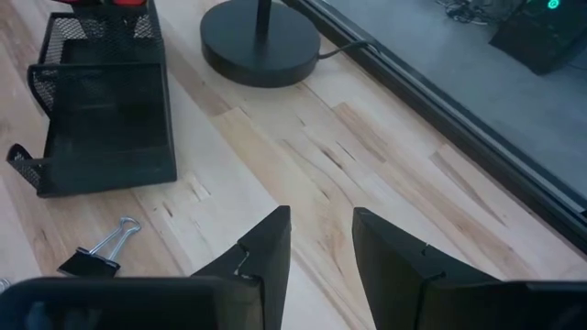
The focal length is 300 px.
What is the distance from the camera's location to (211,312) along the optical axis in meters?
0.04

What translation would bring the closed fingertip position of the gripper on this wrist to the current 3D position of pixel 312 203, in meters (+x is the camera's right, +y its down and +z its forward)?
(0.006, 0.017, 0.173)

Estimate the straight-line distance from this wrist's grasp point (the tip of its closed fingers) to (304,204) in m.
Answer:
0.17

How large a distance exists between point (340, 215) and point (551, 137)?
2096 mm

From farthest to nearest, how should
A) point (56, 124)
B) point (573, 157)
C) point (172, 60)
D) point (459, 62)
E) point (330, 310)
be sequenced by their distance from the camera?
point (459, 62), point (573, 157), point (172, 60), point (56, 124), point (330, 310)

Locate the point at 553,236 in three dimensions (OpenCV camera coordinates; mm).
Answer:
(273, 74, 311)

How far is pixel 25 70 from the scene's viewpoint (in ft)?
1.01

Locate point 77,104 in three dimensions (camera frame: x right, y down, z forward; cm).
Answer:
(-21.2, -6.1, 28.8)

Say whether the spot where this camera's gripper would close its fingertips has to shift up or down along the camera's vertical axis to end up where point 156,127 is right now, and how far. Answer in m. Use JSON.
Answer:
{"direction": "up", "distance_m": 0.057}

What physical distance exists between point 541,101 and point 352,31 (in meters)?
2.18

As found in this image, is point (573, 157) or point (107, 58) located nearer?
point (107, 58)

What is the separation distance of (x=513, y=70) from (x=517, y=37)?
274 millimetres

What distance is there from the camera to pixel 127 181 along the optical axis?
0.827 ft

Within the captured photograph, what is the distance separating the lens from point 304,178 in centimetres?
29.7

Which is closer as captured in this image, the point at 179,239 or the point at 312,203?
the point at 179,239

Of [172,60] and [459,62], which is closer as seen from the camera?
[172,60]

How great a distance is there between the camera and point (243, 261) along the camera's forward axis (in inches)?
2.53

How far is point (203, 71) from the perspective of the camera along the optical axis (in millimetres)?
354

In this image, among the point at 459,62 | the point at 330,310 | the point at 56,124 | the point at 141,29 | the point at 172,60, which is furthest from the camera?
the point at 459,62

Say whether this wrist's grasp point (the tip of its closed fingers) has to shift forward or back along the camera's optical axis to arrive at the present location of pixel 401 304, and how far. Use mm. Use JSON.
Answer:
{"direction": "back", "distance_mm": 40}

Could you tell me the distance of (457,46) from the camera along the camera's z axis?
215.2cm

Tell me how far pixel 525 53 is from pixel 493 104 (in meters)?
0.69

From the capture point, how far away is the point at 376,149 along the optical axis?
334mm

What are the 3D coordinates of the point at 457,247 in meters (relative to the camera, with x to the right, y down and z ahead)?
(0.155, 0.078, 0.283)

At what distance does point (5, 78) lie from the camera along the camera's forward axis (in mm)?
299

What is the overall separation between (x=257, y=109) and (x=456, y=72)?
2.04m

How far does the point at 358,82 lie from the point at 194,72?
0.21 meters
